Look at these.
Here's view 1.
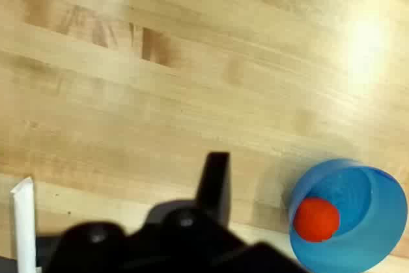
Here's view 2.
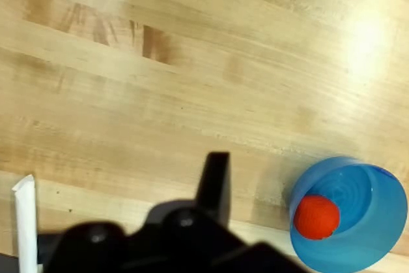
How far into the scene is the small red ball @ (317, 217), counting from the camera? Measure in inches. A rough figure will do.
18 in

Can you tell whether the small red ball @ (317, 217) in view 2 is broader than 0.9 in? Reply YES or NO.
YES

